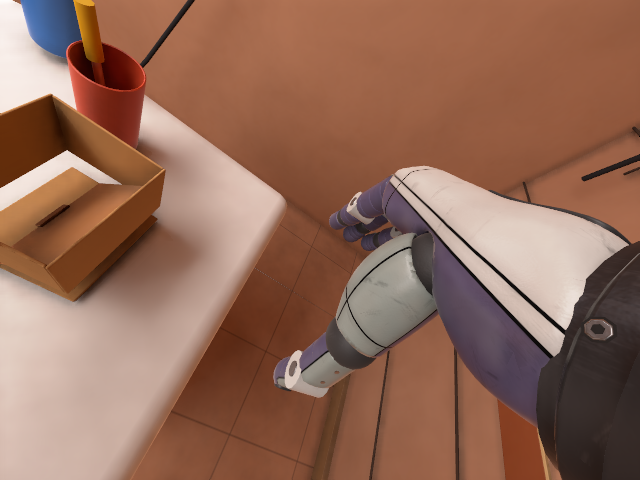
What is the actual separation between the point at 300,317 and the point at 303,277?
23.5cm

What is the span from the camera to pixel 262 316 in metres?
1.309

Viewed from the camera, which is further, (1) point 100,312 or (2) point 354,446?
(2) point 354,446

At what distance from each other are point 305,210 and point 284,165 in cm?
34.6

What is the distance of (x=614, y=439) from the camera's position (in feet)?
0.106

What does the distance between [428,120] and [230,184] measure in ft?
3.084

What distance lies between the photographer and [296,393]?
1.250m

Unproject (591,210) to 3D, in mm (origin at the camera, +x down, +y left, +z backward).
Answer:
(-99, -913, -866)

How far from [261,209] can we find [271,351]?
96.2cm

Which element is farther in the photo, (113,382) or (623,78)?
(623,78)

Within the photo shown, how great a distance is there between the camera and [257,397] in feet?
3.777

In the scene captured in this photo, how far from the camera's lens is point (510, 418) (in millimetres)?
712

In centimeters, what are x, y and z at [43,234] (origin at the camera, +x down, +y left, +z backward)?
(-0.7, 32.8, -30.6)

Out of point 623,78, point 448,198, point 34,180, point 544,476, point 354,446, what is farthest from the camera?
point 354,446

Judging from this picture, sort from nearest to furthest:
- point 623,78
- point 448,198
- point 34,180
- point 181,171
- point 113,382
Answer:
point 448,198 → point 113,382 → point 34,180 → point 181,171 → point 623,78

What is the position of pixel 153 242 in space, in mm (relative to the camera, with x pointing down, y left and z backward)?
(4, 256, -396)

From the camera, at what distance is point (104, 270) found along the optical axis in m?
0.343

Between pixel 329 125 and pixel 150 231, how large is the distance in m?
1.039

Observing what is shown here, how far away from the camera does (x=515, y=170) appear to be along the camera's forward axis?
1.125 m

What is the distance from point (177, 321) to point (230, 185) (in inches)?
10.55

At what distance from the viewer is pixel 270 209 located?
0.543m

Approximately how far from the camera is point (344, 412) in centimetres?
124.3

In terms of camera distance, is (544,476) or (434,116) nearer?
(544,476)
